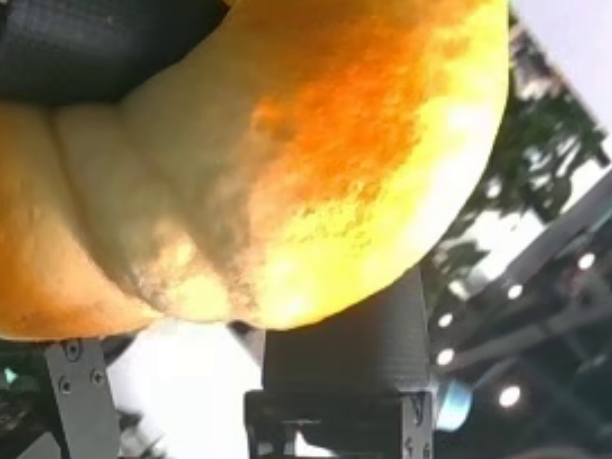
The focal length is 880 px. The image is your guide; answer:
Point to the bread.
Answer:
(221, 138)

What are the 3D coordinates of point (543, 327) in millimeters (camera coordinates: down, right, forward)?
(628, 1507, 5534)

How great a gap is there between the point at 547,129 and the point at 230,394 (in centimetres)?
265.2

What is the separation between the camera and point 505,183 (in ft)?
14.38

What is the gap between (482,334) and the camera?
223.31 inches

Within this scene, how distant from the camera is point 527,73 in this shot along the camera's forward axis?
3251 mm

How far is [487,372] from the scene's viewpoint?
5.61 m

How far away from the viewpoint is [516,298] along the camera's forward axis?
222.22 inches

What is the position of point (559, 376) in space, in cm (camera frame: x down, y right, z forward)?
(93.7, 160.3, 547.9)

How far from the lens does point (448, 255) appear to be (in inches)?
178.33

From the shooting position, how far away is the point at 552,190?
4.45 meters

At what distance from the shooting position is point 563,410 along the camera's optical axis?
213.00 inches
